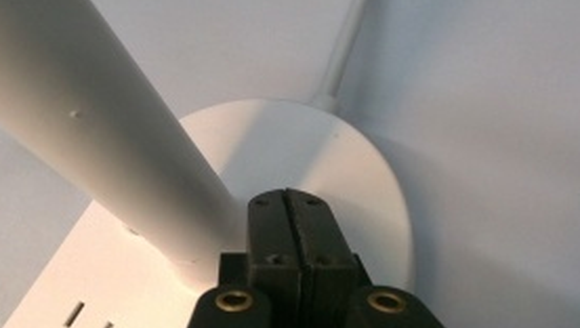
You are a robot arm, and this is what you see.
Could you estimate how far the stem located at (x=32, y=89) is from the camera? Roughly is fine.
approximately 5 centimeters
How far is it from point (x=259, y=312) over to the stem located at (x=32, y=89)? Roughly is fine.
approximately 4 centimeters
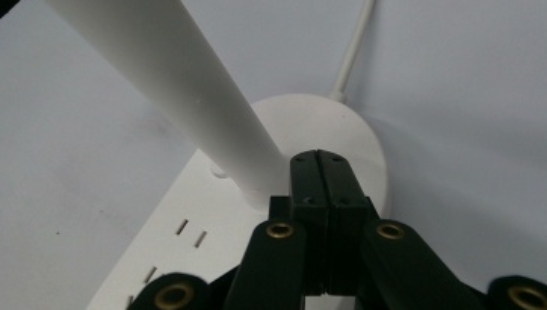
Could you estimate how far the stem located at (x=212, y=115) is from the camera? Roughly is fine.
approximately 9 centimeters
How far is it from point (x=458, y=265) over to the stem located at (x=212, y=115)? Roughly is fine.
approximately 11 centimeters
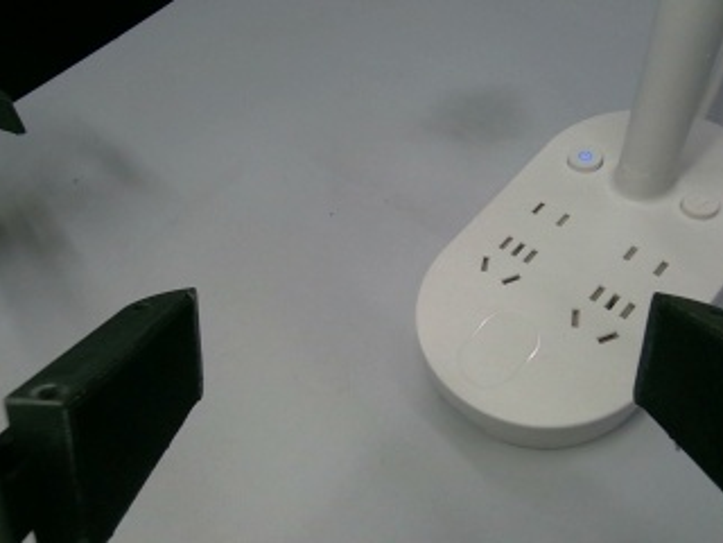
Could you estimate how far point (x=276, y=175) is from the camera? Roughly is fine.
approximately 33 centimeters
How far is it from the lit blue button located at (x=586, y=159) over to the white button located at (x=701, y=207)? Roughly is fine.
approximately 5 centimeters
